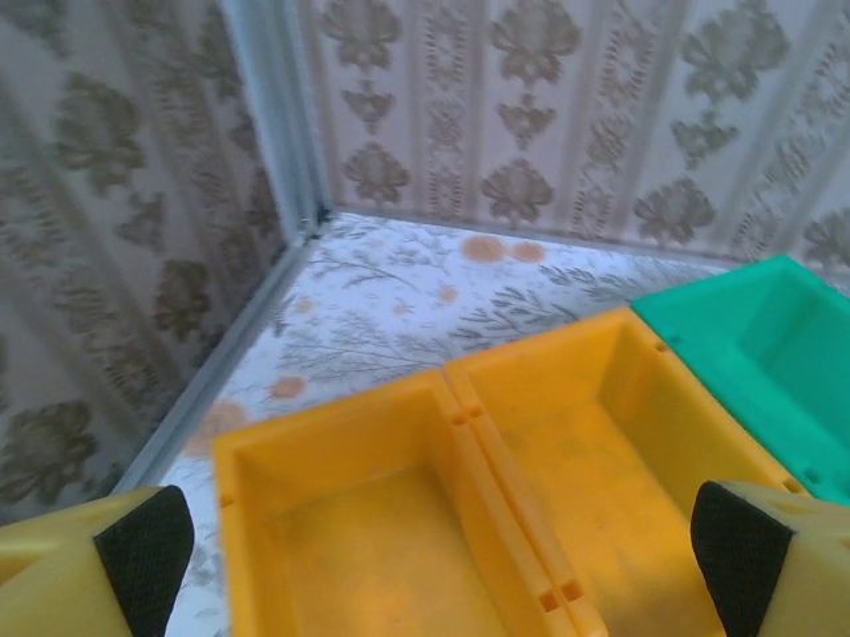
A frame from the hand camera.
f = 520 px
Query: Taking x to grow rightward, would the offset dx = x_object - x_centre for the green bin near (757, 345) be positive or negative?
A: negative B: positive
Result: B
Query: Would rotating the camera to the right push the green bin near (757, 345) further from the centre of view?
A: no B: yes
Result: A
